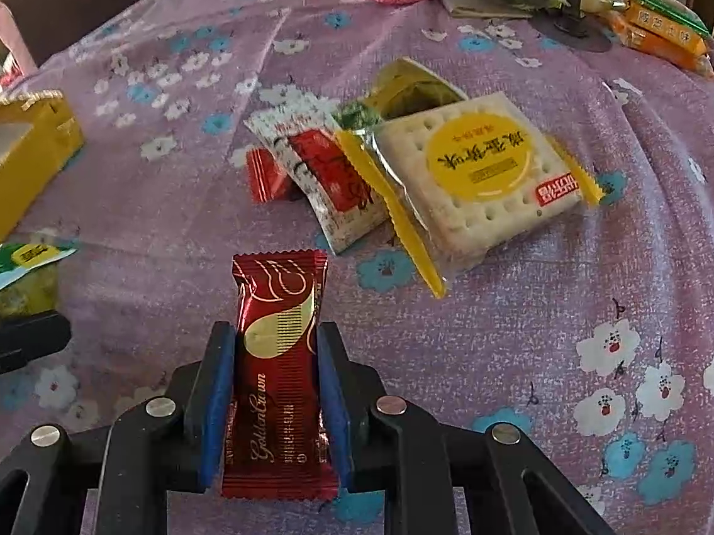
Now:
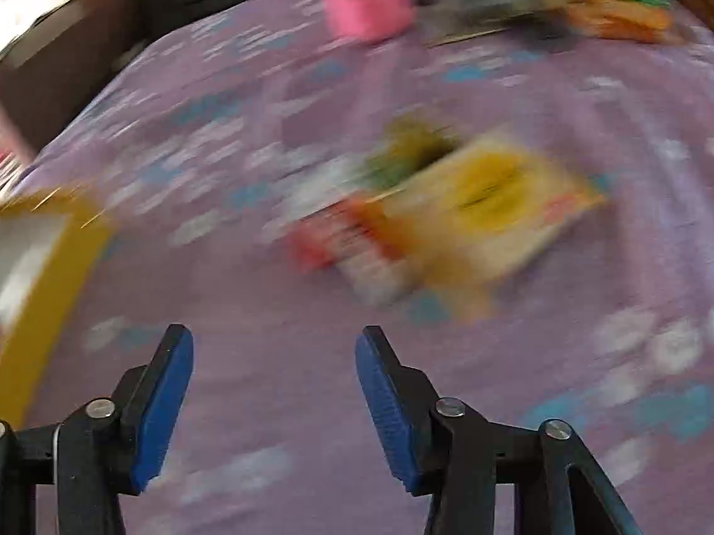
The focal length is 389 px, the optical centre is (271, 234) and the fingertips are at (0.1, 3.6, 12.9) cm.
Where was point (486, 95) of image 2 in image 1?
[498, 70]
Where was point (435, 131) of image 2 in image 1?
[428, 84]
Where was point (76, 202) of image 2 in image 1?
[47, 111]
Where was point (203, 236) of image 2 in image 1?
[165, 156]
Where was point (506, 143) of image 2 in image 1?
[507, 112]
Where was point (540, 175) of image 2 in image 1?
[539, 154]
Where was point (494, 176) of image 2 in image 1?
[485, 141]
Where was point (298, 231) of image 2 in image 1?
[261, 160]
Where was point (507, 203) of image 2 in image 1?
[497, 173]
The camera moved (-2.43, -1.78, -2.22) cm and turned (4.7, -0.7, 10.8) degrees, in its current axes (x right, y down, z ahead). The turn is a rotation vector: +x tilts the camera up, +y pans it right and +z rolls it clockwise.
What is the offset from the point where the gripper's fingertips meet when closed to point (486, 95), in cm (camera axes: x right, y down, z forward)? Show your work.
In image 1: (498, 70)
Lens distortion: too large to triangulate
Depth: about 23.8 cm
Right of the camera: about 15.7 cm
Down from the camera: about -10.1 cm
From the fingertips = (right, down, depth) - fingertips = (15.7, -10.1, 23.8) - (0.1, 3.6, 12.9) = (15.6, -13.7, 10.9) cm
Would the fingertips close on that exact spot? no
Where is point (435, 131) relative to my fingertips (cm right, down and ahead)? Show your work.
In image 1: (428, 84)
Lens distortion: too large to triangulate
Depth: about 20.7 cm
Right of the camera: about 9.6 cm
Down from the camera: about -6.0 cm
From the fingertips = (right, down, depth) - fingertips = (9.6, -6.0, 20.7) - (0.1, 3.6, 12.9) = (9.5, -9.6, 7.8) cm
Would the fingertips close on that exact spot? no
